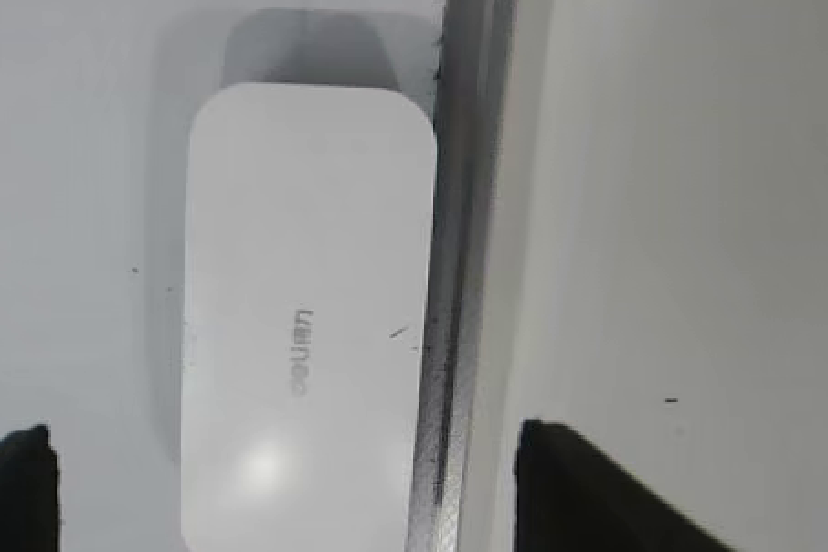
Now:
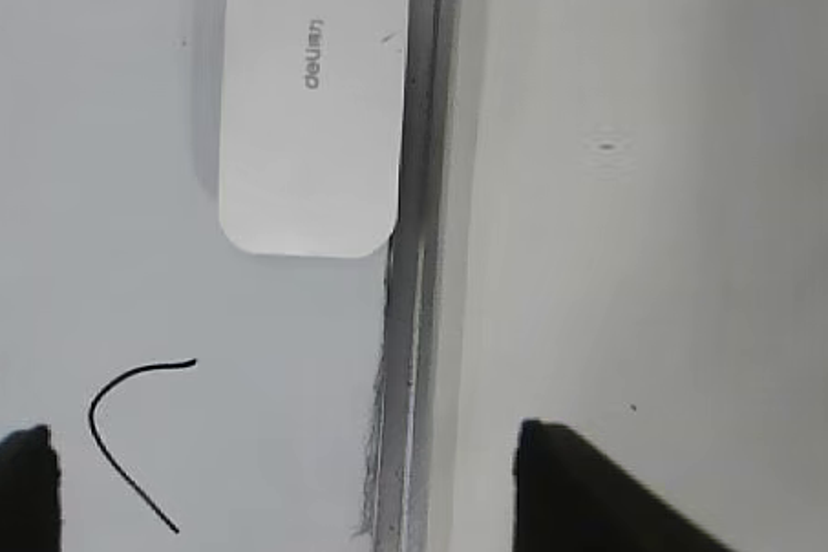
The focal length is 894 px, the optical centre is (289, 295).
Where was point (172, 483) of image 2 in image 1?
out of view
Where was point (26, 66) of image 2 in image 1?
out of view
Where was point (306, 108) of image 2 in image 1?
[291, 413]
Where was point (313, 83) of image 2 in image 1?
[300, 389]
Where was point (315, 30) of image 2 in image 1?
[302, 322]
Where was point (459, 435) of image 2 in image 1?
out of view
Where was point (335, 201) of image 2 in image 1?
[328, 526]
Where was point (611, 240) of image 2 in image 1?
hidden
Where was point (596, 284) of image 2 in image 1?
out of view
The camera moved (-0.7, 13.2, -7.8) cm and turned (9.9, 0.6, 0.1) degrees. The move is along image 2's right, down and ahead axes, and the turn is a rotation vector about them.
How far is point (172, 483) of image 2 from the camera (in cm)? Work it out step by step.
Same point in image 1: out of view, so can't triangulate
Depth ≈ 33.4 cm
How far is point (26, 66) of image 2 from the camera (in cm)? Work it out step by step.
Same point in image 1: out of view, so can't triangulate
Depth ≈ 33.9 cm
